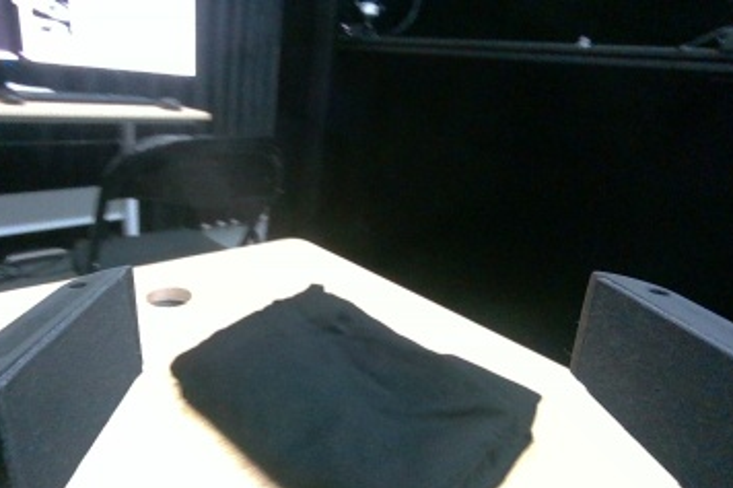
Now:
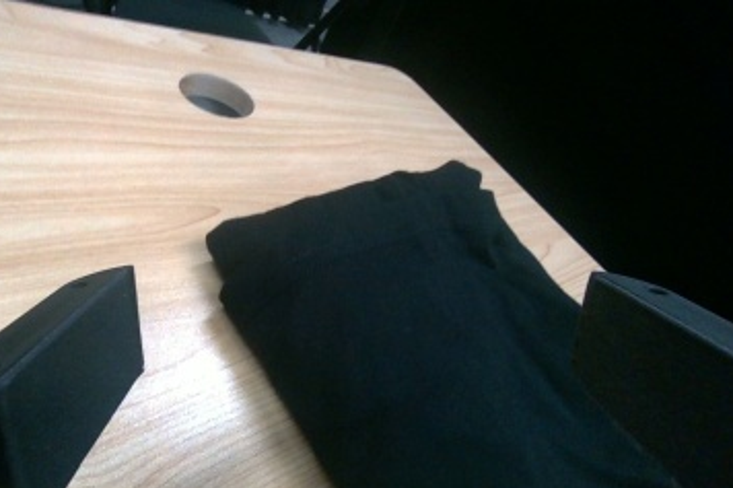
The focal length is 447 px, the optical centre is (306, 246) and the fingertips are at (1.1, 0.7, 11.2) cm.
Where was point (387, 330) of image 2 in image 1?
[261, 375]
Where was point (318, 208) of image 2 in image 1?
[224, 333]
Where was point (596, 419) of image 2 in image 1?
[404, 389]
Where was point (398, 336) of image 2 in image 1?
[268, 377]
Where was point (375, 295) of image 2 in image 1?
[255, 362]
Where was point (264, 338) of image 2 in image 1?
[203, 401]
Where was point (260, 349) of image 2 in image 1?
[205, 410]
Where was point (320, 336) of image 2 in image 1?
[226, 387]
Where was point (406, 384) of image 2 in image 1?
[272, 395]
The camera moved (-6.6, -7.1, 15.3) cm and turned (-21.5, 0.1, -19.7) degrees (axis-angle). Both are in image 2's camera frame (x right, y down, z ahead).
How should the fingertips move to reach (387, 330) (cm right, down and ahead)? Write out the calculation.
Same point in image 1: (261, 375)
Lens distortion: small
Corrected for the turn = (261, 375) rotated by (21.5, -0.1, 19.7) degrees = (250, 185)
Disparity in y = 185 - 330 = -145 px
Pixels from centre = 185 - 246 = -61 px
Depth = (focal length * move down - pixels from centre * move ahead) / disparity = (447 * (-7.1) - (-61) * 15.3) / (-145) = (-3173.7 - (-933.3)) / (-145) = -2240.4 / (-145) = 15.5 cm
Right of the camera = (x - centre x) * depth / focal length = (387 - 306) * 15.5 / 447 = 2.8 cm
Down from the camera = (y - centre y) * depth / focal length = (330 - 246) * 15.5 / 447 = 2.9 cm
Offset = (right, down, depth) - fingertips = (2.8, 2.9, 15.5) - (1.1, 0.7, 11.2) = (1.7, 2.2, 4.3) cm
Is that point where the fingertips would close? no
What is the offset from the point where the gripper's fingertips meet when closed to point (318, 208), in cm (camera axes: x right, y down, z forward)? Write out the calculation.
Same point in image 1: (224, 333)
Lens distortion: small
Corrected for the turn = (224, 333) rotated by (21.5, -0.1, 19.7) degrees = (227, 133)
Disparity in x = 227 - 318 = -91 px
Pixels from centre = 227 - 306 = -79 px
Depth = (focal length * move right - pixels from centre * move ahead) / disparity = (447 * (-6.6) - (-79) * 15.3) / (-91) = (-2950.2 - (-1208.7)) / (-91) = -1741.5 / (-91) = 19.1 cm
Right of the camera = (x - centre x) * depth / focal length = (318 - 306) * 19.1 / 447 = 0.5 cm
Down from the camera = (y - centre y) * depth / focal length = (208 - 246) * 19.1 / 447 = -1.6 cm
Offset = (right, down, depth) - fingertips = (0.5, -1.6, 19.1) - (1.1, 0.7, 11.2) = (-0.6, -2.3, 7.9) cm
Is that point where the fingertips would close? no
